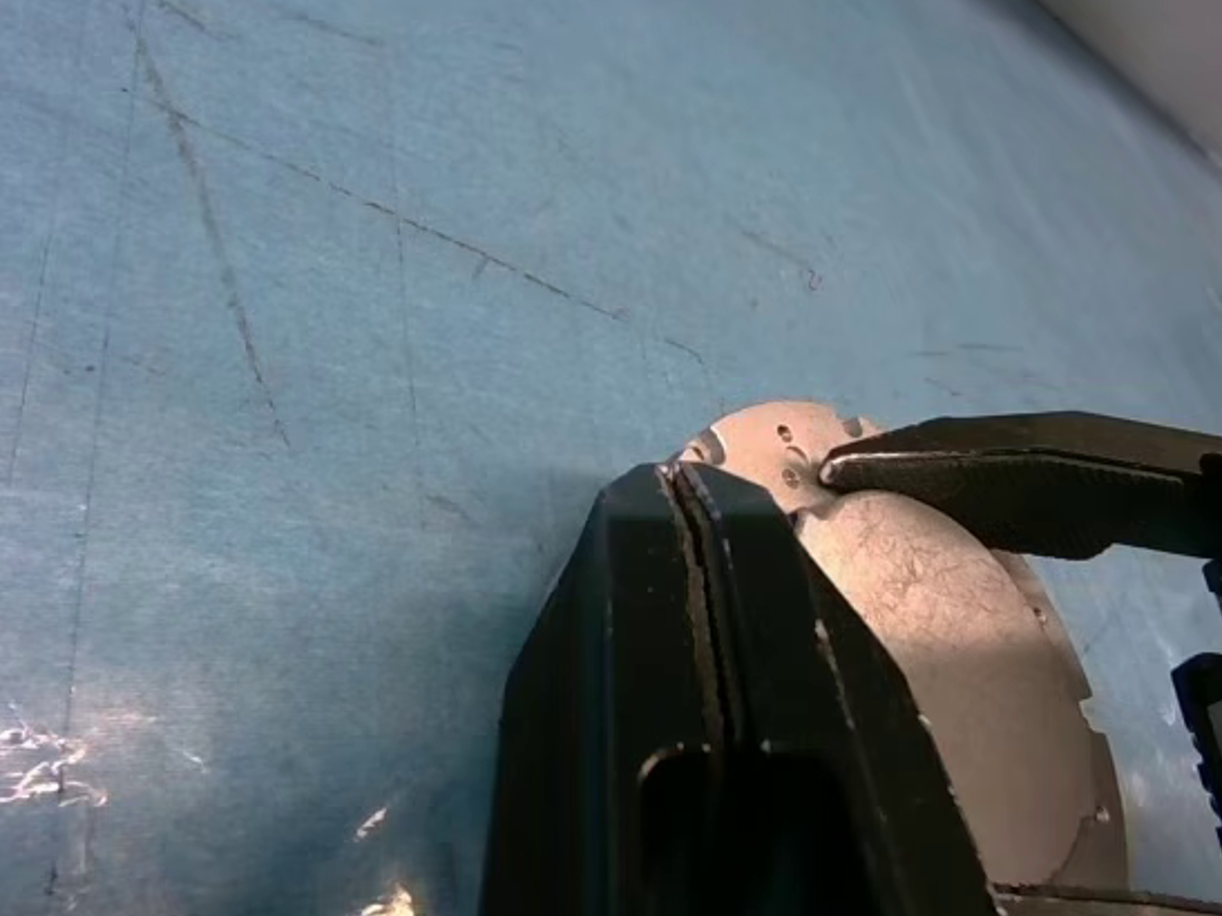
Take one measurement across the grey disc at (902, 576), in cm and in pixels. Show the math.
True size ≈ 7.4 cm
Opposite edges: (776, 402), (1081, 824)
Size in pixels = √((1081 − 776)² + (824 − 402)²) = 521 px
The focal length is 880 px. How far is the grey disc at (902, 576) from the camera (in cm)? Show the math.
Distance = focal length × true size / size in pixels = 880 × 7.4 / 521 = 12.5 cm
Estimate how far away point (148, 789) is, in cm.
9.9
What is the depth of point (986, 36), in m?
0.492
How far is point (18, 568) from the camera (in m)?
0.103
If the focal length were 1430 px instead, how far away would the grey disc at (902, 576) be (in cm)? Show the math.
Distance = focal length × true size / size in pixels = 1430 × 7.4 / 521 = 20.3 cm
